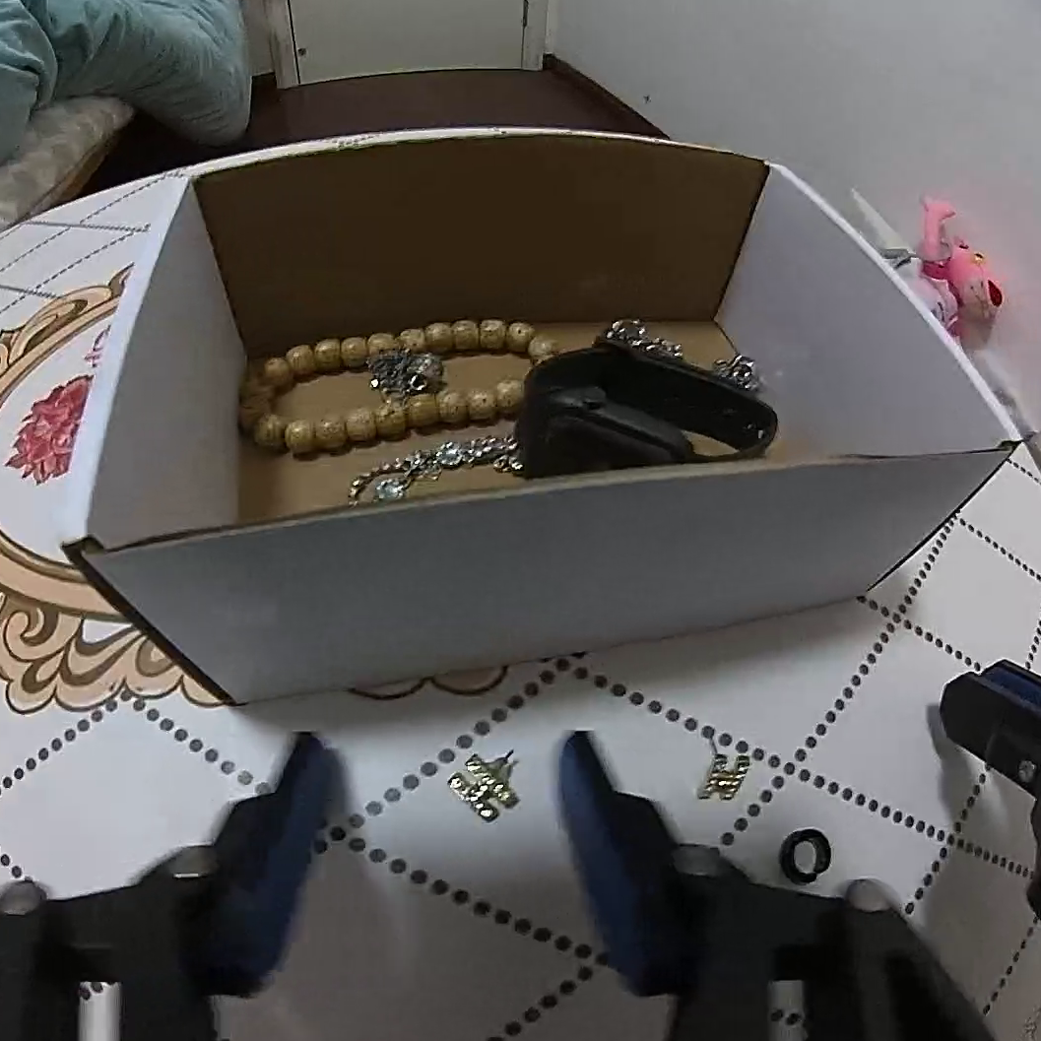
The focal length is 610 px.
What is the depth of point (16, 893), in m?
0.063
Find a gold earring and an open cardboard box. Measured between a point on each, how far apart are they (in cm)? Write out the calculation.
Gold earring: at (485, 787), depth ≈ 12.5 cm
Open cardboard box: at (532, 568), depth ≈ 9.4 cm
Offset in the image plane ≈ 4.6 cm
Depth offset = 12.5 − 9.4 = 3.1 cm
Straight-line distance = √(offset in the image plane² + depth offset²) = √(4.6² + 3.1²) = 5.5 cm
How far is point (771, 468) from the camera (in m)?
0.077
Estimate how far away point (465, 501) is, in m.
0.074
